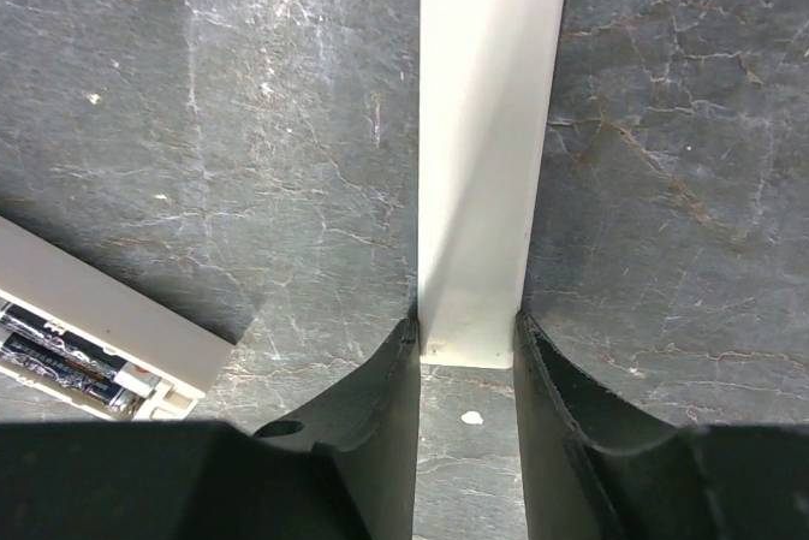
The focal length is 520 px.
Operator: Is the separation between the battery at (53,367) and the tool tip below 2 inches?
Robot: nope
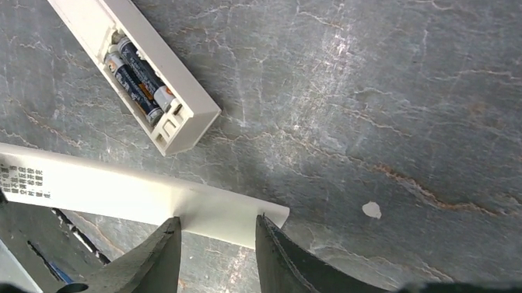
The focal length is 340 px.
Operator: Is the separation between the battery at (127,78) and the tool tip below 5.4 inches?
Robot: yep
